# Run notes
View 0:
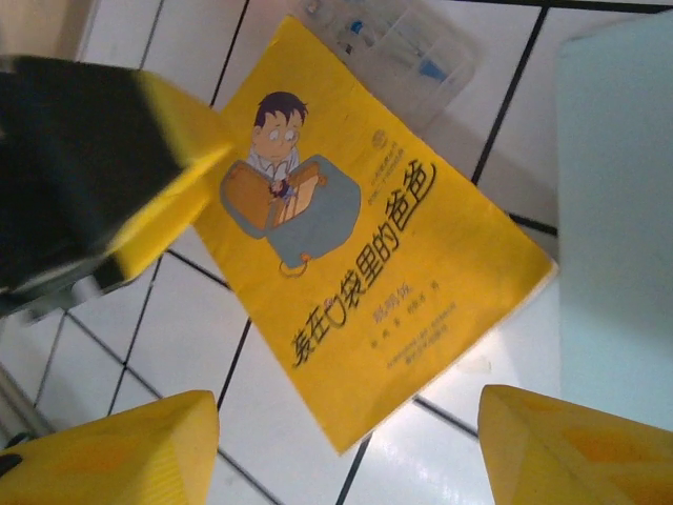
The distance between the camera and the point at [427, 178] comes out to 19.1 cm.
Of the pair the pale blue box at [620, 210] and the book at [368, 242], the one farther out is the book.
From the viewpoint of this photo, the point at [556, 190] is 18.4 cm away.
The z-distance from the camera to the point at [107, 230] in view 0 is 12.0 cm.
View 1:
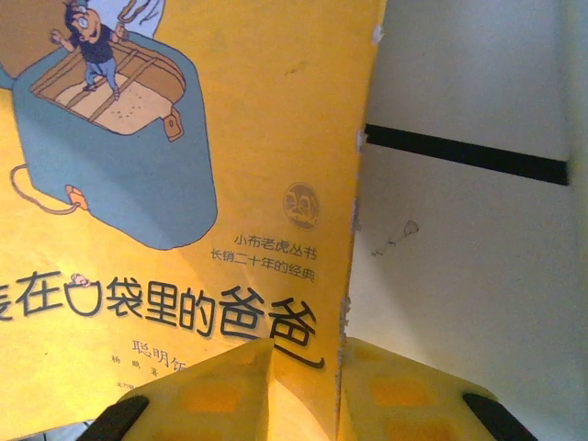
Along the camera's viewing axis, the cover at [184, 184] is 8.8 cm out.
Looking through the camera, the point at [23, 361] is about 12.5 cm away.
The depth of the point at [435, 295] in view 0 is 18.7 cm.
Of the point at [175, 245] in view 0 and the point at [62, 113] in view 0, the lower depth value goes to the point at [62, 113] in view 0.
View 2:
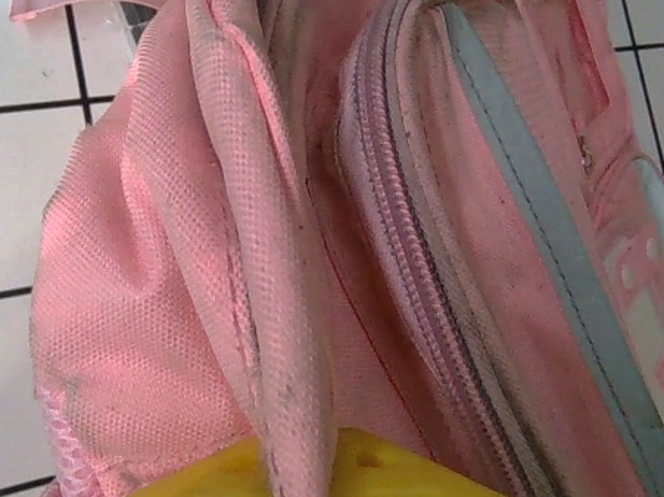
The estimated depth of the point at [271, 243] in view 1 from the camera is 8.3 cm.
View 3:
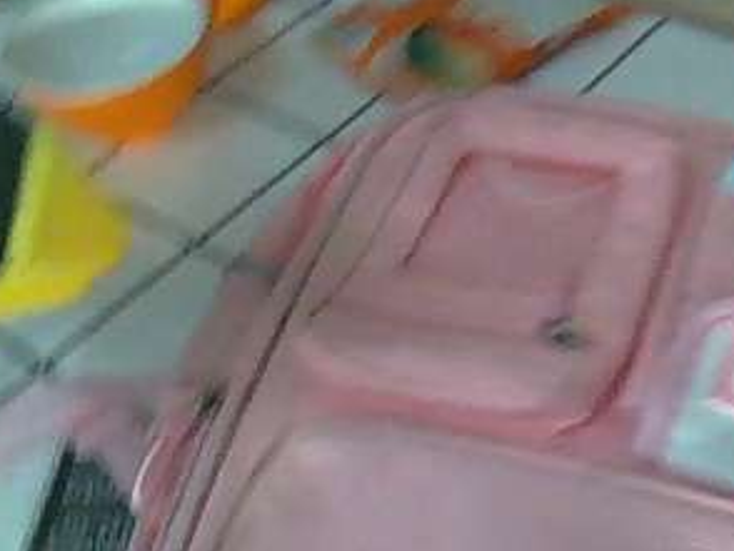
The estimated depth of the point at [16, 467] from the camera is 43.7 cm.
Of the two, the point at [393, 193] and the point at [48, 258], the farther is the point at [393, 193].
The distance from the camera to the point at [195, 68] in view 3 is 57.2 cm.
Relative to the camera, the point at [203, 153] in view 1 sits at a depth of 8.3 cm.
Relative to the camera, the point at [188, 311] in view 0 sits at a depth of 29.4 cm.
